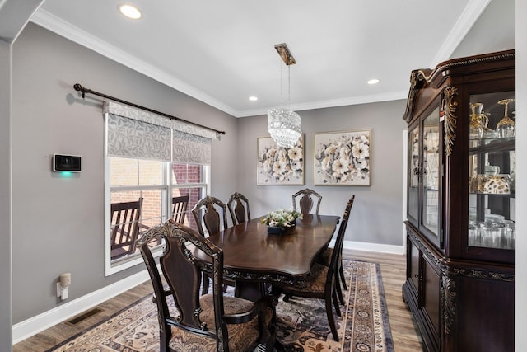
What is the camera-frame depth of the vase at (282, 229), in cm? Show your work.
Edges: (266, 231), (293, 229)
Real span across the line of sight ≈ 27.1 cm
Apparent span = √((293 - 266)² + (231 - 229)²) = 27 px
Focal length ≈ 240 px
Depth = focal length × real span / apparent span = 240 × 27.1 / 27 = 240.9 cm
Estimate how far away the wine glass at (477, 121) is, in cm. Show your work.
Edges: (476, 102), (476, 139)
Real span across the line of sight ≈ 21.2 cm
Apparent span = 139 - 102 = 37 px
Depth = focal length × real span / apparent span = 240 × 21.2 / 37 = 137.5 cm
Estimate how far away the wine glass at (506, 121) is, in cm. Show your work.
Edges: (505, 99), (505, 138)
Real span across the line of sight ≈ 22.5 cm
Apparent span = 138 - 99 = 39 px
Depth = focal length × real span / apparent span = 240 × 22.5 / 39 = 138.5 cm
